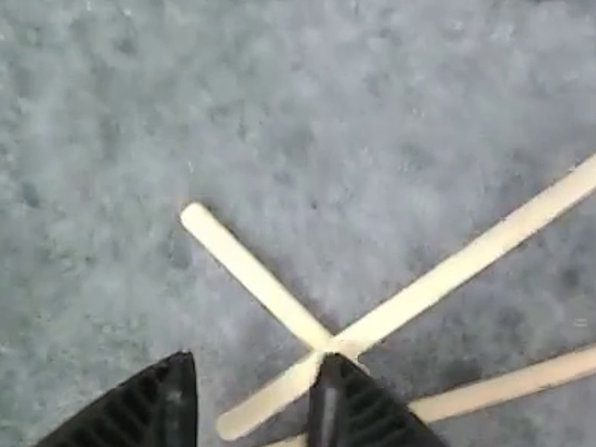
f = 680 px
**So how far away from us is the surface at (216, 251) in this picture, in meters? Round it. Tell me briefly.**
Somewhere near 0.14 m.

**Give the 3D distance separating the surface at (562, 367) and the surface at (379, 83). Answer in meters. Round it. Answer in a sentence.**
The distance is about 0.08 m.

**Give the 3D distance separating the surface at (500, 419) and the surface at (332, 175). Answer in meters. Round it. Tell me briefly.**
Looks like 0.07 m.

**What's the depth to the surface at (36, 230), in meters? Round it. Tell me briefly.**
0.14 m, roughly.

